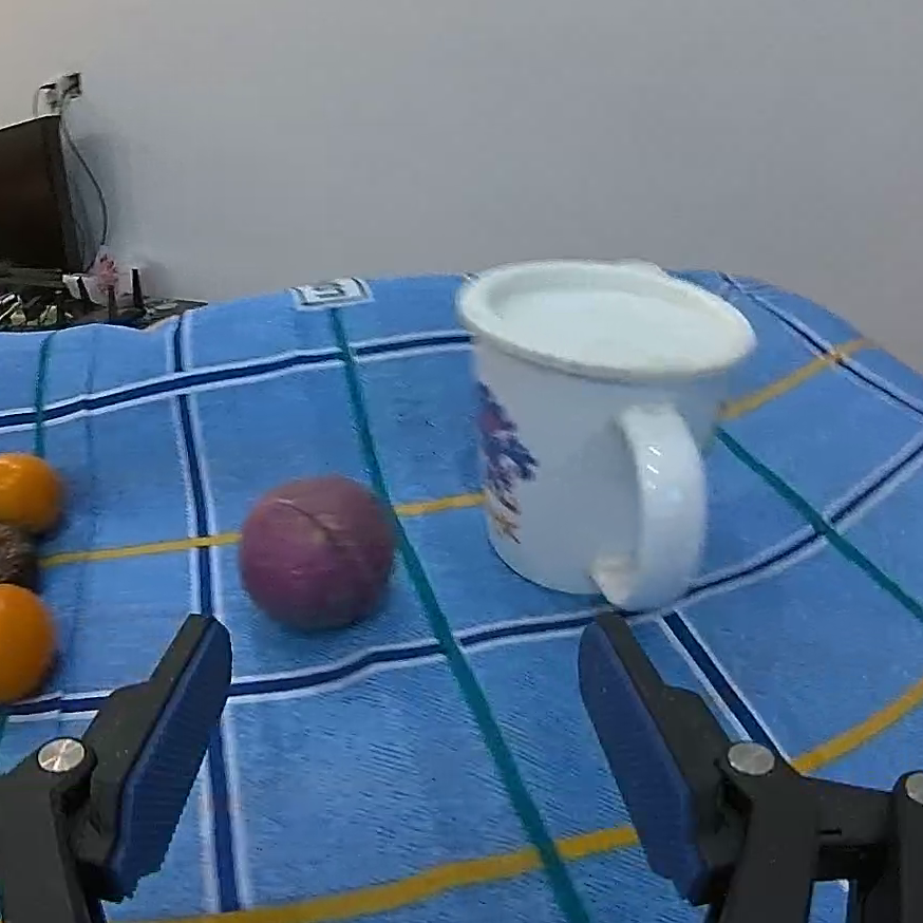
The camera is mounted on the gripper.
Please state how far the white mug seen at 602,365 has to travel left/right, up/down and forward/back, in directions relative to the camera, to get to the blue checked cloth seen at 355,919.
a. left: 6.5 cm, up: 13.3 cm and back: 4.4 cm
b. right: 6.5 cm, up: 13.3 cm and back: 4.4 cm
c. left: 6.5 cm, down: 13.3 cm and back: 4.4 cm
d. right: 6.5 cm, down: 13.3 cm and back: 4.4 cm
c.
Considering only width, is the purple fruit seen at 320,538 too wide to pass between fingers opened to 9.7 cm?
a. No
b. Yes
a.
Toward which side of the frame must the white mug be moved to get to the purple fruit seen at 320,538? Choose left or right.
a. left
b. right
a.
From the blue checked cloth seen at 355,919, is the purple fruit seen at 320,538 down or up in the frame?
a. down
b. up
b.
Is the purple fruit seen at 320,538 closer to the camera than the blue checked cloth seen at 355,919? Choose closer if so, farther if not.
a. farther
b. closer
a.
